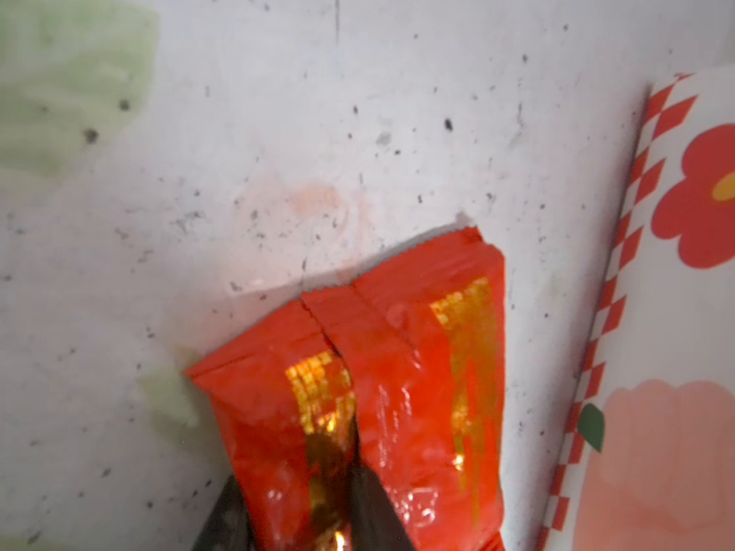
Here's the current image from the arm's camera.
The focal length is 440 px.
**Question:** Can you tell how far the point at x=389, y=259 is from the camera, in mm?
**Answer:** About 113 mm.

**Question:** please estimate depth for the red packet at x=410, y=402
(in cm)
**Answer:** About 9.7 cm.

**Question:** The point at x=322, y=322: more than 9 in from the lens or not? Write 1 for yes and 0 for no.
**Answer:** 0

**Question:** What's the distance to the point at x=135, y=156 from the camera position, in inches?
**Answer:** About 2.8 in.

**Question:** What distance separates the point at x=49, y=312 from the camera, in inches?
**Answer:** About 2.7 in.

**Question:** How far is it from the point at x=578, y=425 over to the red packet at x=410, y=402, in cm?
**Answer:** About 10.1 cm.

